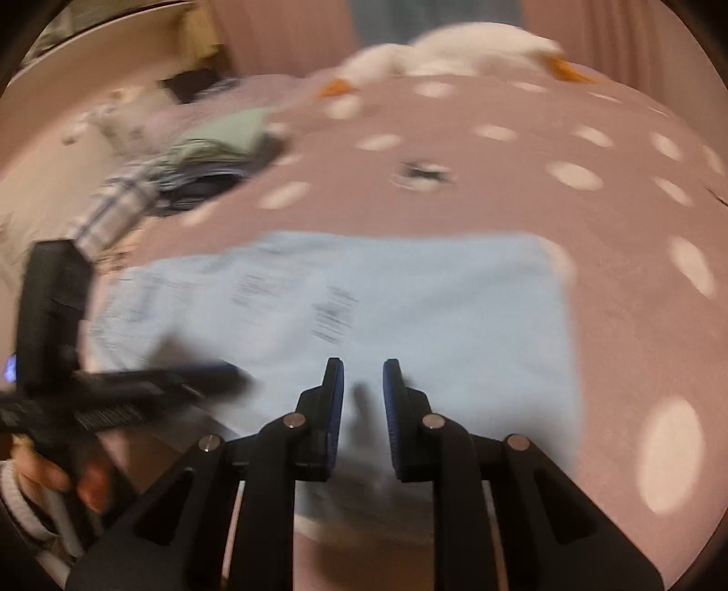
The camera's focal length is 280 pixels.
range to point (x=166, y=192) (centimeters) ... 45
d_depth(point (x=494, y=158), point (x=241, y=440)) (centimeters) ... 23
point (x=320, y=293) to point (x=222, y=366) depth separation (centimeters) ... 4
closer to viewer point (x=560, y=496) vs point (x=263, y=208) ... point (x=560, y=496)
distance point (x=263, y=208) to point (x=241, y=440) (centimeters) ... 35
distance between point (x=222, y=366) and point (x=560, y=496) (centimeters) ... 18
